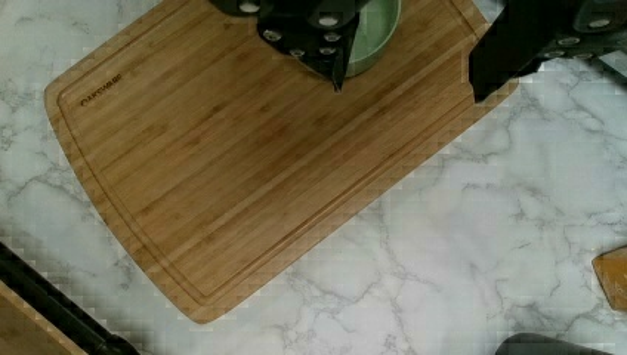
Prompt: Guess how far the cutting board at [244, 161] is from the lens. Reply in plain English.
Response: I'd say 45.2 centimetres.

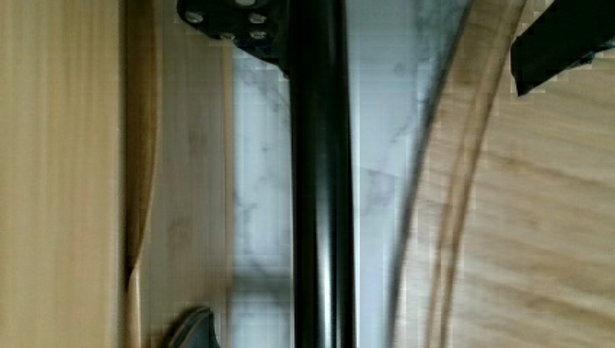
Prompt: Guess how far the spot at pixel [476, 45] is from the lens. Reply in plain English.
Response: I'd say 21.9 centimetres.

